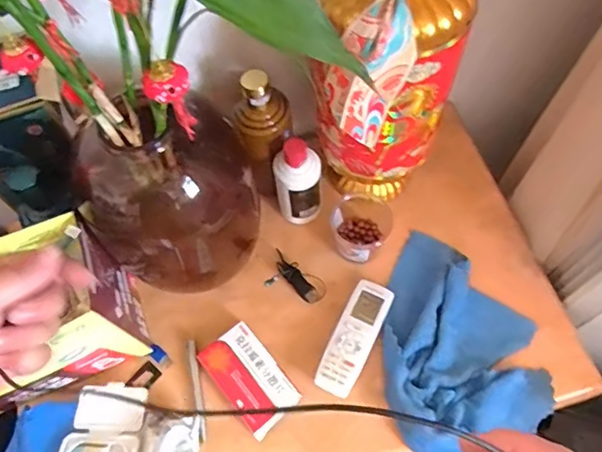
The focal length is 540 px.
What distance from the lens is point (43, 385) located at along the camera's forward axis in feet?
2.177

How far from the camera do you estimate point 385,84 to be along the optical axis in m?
0.521

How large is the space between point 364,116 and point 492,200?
1.064 feet

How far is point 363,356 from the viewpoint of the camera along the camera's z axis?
0.686m

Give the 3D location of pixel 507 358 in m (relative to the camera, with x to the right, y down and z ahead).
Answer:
(0.265, 0.170, 0.687)

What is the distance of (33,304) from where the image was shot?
35.1 cm

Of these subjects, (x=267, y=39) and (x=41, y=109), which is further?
(x=41, y=109)

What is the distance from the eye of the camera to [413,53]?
491mm

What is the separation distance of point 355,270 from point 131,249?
0.994 feet

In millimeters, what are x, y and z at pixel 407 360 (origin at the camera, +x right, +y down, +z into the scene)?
(135, 170, 679)

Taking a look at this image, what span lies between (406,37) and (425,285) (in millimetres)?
360

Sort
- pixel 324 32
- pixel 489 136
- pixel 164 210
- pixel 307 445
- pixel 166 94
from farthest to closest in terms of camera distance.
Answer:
1. pixel 489 136
2. pixel 307 445
3. pixel 164 210
4. pixel 166 94
5. pixel 324 32

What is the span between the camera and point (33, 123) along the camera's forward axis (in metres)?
0.591

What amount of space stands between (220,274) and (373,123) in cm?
27.5

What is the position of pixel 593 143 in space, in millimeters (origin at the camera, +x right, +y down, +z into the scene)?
(340, -96, 626)

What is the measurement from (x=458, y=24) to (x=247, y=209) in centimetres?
32.0

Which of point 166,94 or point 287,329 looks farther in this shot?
point 287,329

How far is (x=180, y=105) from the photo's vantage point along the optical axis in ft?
1.470

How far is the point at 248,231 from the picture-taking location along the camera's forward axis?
0.706 m

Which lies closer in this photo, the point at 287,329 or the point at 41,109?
the point at 41,109

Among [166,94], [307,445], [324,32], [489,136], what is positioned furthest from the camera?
[489,136]

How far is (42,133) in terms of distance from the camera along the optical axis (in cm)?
60.3

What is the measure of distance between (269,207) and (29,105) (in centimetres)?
34.2
